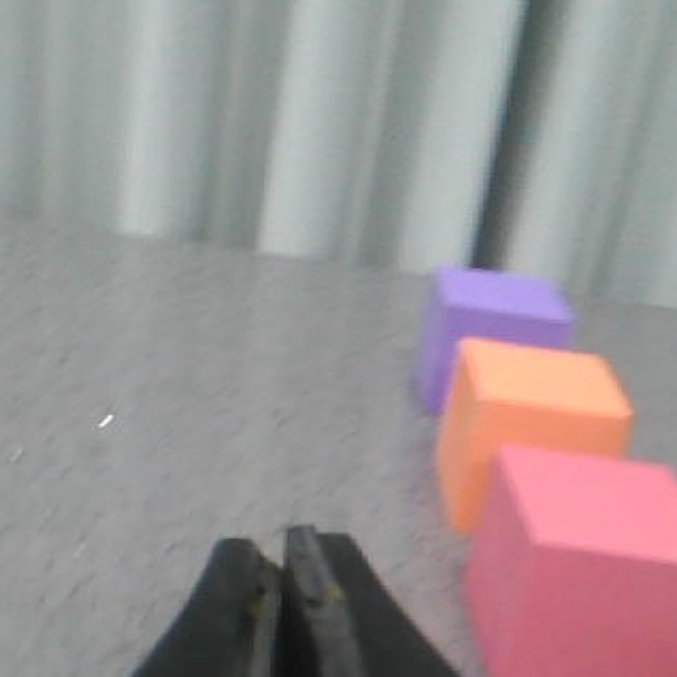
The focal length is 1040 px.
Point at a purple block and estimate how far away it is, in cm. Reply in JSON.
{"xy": [473, 303], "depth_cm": 49.7}
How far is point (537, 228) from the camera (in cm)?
72.4
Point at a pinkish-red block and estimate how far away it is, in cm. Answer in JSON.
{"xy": [601, 573], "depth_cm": 30.7}
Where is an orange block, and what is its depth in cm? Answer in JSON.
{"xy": [524, 394], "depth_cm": 39.8}
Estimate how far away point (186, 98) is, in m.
0.69
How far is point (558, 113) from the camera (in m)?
0.69
